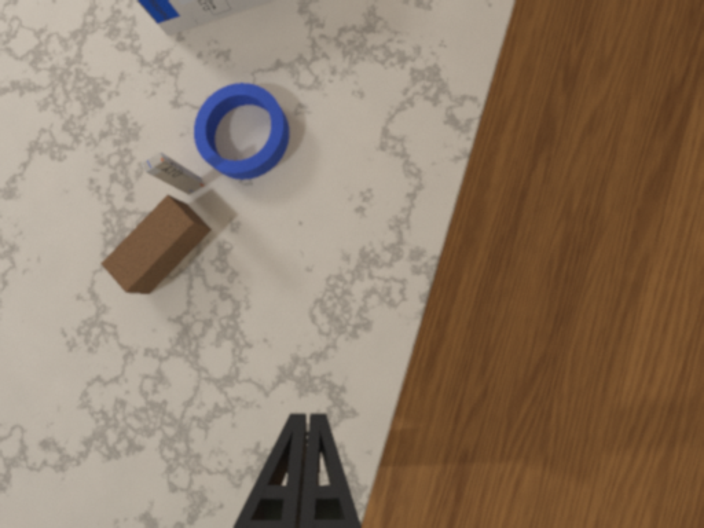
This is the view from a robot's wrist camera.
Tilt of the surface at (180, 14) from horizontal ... 90 degrees
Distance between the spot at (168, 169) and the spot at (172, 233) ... 65 mm
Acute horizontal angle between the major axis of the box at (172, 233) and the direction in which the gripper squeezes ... 45 degrees
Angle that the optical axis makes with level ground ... 80 degrees
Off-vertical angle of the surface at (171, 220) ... 90 degrees
